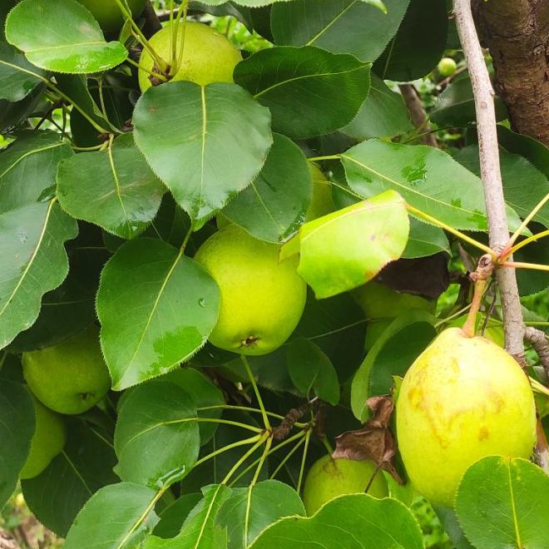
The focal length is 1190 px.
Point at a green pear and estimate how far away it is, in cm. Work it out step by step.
Position in the image: (461, 412)
Edges: (423, 497), (494, 343)
Apparent span = √((494 − 423)² + (497 − 343)²) = 170 px
Real span ≈ 6.5 cm
Depth = focal length × real span ÷ apparent span = 1190 × 6.5 ÷ 170 = 45.5 cm
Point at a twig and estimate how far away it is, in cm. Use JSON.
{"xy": [488, 165], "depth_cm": 51.1}
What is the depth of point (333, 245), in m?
0.45
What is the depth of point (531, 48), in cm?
66.8
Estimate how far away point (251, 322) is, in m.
0.55
